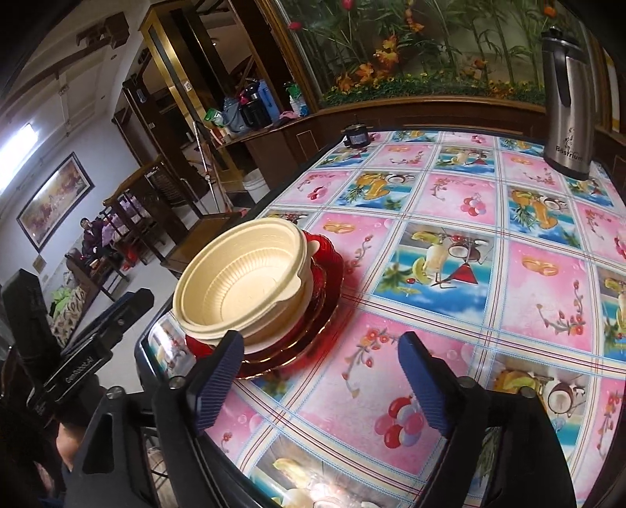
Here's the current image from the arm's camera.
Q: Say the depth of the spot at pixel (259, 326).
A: 17.4 cm
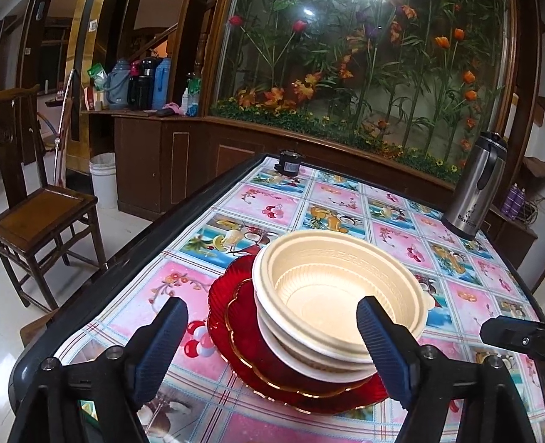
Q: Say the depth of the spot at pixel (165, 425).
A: 13.5 cm
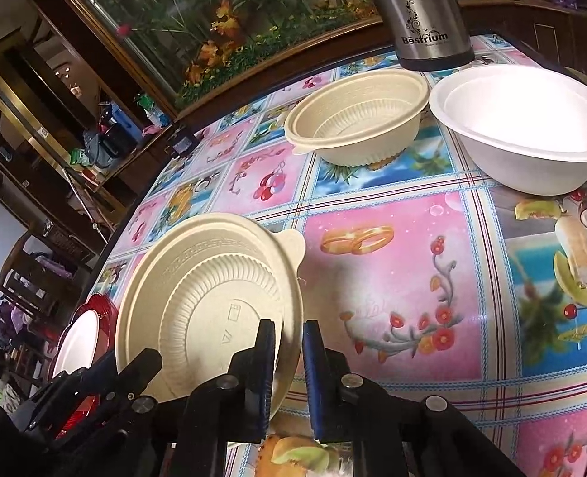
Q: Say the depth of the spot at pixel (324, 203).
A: 23.6 cm
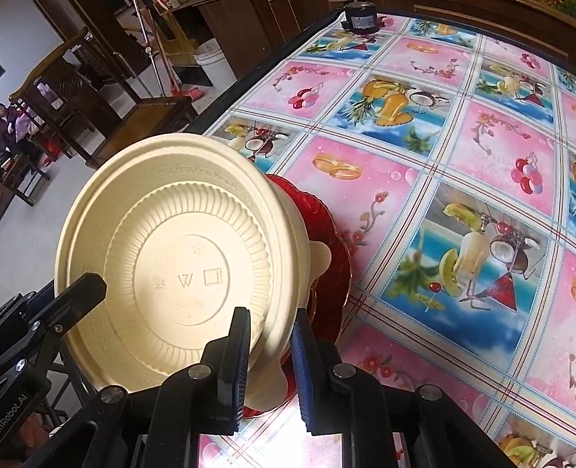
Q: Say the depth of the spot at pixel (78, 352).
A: 12.2 cm
